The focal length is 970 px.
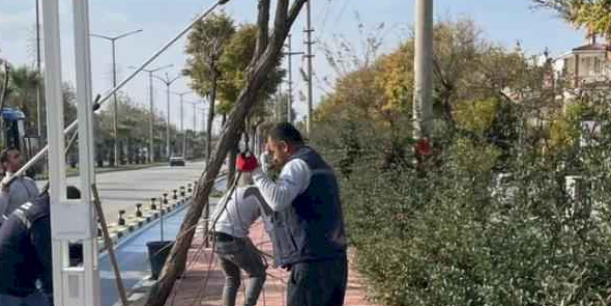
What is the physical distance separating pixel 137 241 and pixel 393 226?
8796 millimetres

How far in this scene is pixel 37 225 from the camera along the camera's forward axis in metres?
6.08

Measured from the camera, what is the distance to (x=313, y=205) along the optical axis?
18.2 feet

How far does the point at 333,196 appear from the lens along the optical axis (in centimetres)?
562

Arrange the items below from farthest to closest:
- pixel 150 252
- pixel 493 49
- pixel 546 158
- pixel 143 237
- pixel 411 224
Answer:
pixel 493 49
pixel 143 237
pixel 150 252
pixel 411 224
pixel 546 158

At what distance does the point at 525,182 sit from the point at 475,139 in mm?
4750

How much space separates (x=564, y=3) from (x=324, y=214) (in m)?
9.22

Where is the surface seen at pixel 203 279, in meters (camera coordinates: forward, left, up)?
(11.40, 1.21, -1.50)

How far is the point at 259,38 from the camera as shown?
28.8 ft

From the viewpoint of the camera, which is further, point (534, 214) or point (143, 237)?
point (143, 237)

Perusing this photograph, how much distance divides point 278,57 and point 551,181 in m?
3.94

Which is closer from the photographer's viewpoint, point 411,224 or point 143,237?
point 411,224

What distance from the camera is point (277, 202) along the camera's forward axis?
542 cm

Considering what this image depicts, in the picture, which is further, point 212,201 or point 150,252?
point 212,201

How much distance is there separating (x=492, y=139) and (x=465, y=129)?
37 centimetres

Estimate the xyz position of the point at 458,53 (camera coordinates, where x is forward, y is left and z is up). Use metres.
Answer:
(27.38, -4.11, 2.70)

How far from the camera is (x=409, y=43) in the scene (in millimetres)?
31448

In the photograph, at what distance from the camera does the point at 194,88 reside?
21.8 metres

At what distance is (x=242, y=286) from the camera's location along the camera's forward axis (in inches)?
431

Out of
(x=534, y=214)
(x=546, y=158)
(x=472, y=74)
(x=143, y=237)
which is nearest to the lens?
(x=534, y=214)

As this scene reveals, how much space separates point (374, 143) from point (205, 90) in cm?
657

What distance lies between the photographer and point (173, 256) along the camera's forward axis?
8.39 metres

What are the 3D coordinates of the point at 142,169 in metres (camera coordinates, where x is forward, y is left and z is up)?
(65.78, 11.19, -1.13)
